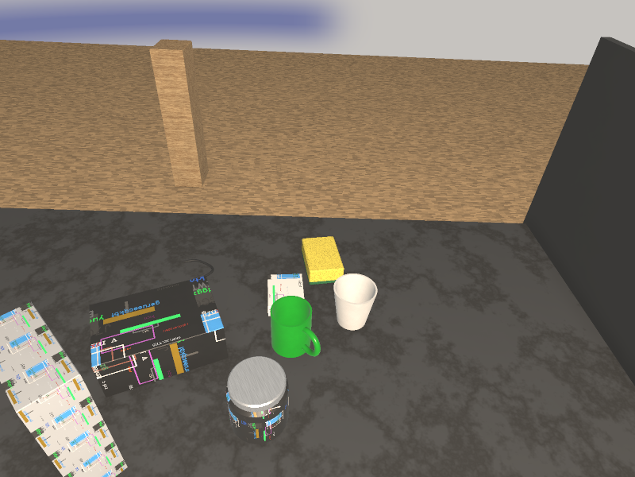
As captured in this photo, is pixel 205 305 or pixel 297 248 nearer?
pixel 205 305

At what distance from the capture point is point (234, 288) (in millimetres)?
844

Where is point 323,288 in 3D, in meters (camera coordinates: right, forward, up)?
(0.012, 0.855, -0.102)

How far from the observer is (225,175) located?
2.524m

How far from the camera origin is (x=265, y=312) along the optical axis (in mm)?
799

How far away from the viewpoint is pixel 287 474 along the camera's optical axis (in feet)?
1.883

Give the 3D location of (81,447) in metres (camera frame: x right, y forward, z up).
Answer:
(-0.273, 0.491, -0.241)

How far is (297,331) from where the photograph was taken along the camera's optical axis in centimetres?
68.3

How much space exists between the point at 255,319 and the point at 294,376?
0.460ft

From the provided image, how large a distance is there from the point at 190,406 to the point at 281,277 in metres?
0.290

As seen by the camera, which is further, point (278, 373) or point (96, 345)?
point (96, 345)

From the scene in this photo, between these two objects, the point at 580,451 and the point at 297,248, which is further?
the point at 297,248

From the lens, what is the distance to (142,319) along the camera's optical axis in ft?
2.211

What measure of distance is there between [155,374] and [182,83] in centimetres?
172.7

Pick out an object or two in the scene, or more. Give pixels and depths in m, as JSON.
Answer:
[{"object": "cup", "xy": [353, 293], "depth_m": 0.795}, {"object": "box", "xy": [155, 335], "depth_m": 0.650}, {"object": "jar", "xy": [257, 399], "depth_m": 0.553}]

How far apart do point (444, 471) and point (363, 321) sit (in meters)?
0.265

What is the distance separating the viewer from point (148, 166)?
2.567 metres

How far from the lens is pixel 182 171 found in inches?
92.06
